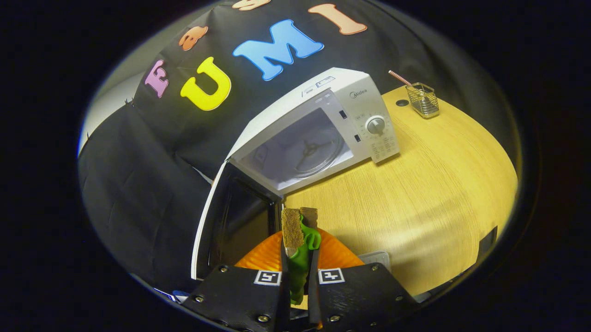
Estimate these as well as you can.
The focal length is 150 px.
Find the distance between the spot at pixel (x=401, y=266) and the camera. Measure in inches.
approx. 7.0 inches
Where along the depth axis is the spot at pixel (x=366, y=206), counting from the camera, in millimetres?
approx. 318 millimetres
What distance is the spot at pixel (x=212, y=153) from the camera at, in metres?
approx. 0.881 metres
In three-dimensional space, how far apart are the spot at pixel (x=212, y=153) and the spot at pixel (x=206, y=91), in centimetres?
approx. 47.5 centimetres
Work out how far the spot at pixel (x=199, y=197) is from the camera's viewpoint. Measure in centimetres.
approx. 87.9 centimetres
